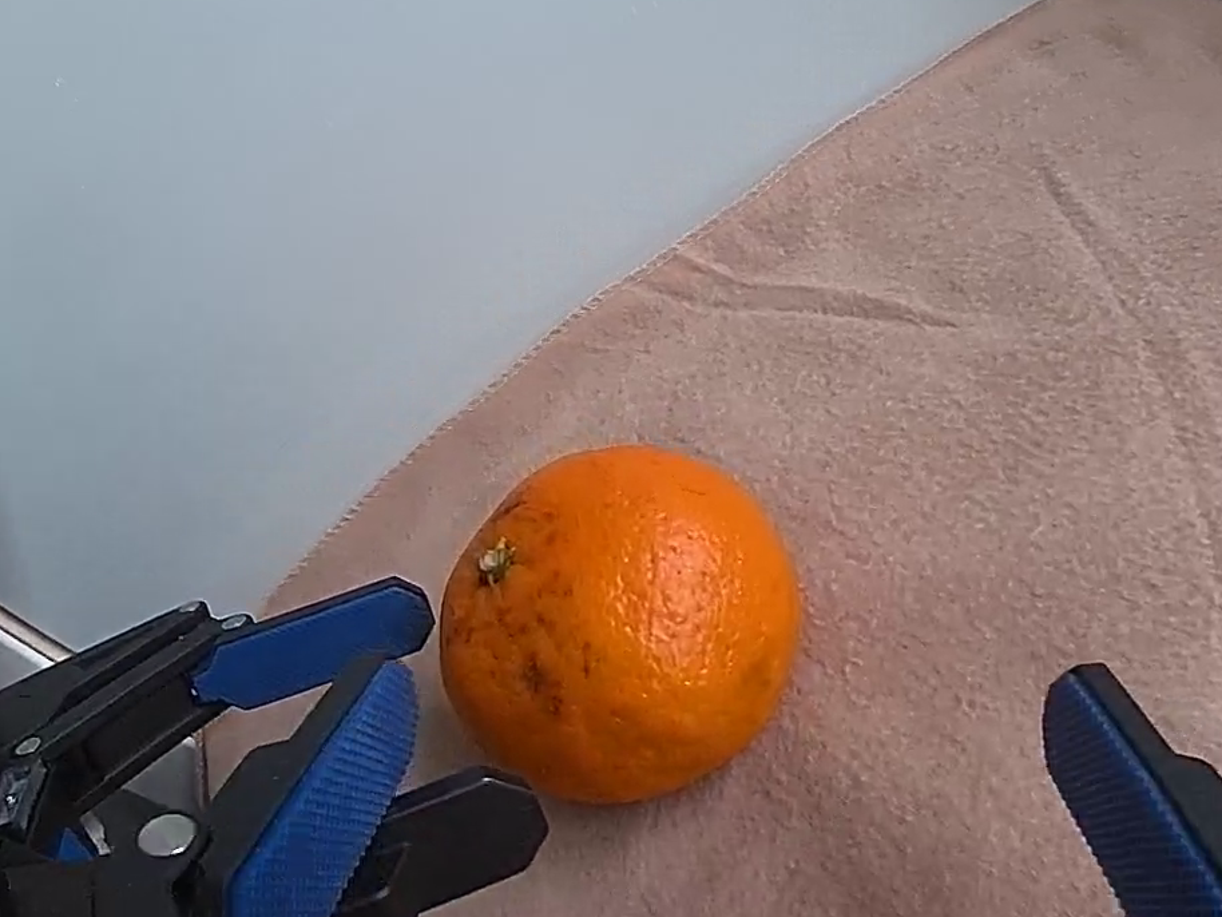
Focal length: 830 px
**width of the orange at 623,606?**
I'd say 2.7 inches.

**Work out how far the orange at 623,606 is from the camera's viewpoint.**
Approximately 5.3 inches.

